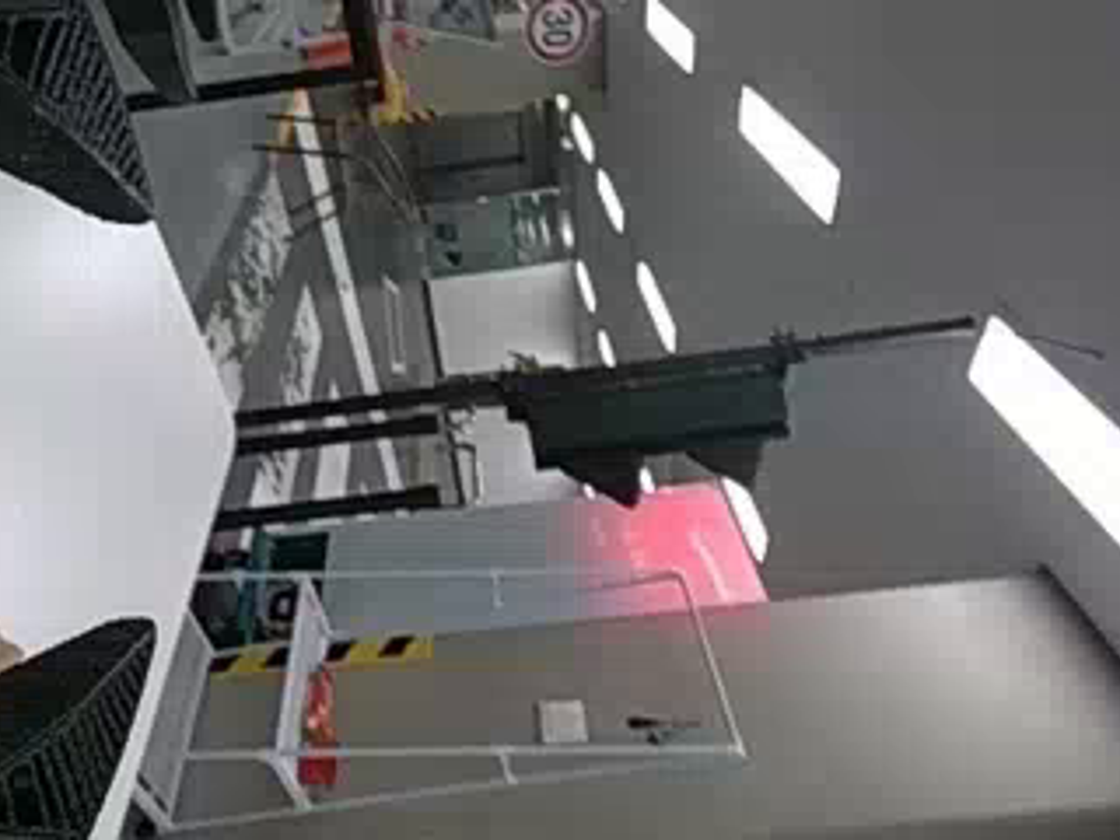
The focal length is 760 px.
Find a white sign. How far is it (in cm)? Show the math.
Position in the image: (565, 36)
Endpoints: (526, 33), (589, 33)
Size in pixels = 589 - 526 = 63 px
True size ≈ 47.6 cm
Distance from the camera = focal length × true size / size in pixels = 760 × 47.6 / 63 = 574.2 cm
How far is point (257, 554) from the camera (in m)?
2.736
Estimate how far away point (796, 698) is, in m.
2.112
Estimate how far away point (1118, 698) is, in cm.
198.1
